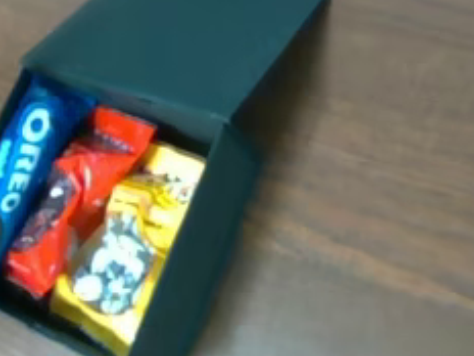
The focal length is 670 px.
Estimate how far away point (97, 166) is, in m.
0.51
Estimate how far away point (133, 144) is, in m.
0.52
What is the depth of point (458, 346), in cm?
43.2
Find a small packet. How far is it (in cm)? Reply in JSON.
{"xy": [105, 154], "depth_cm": 52.0}
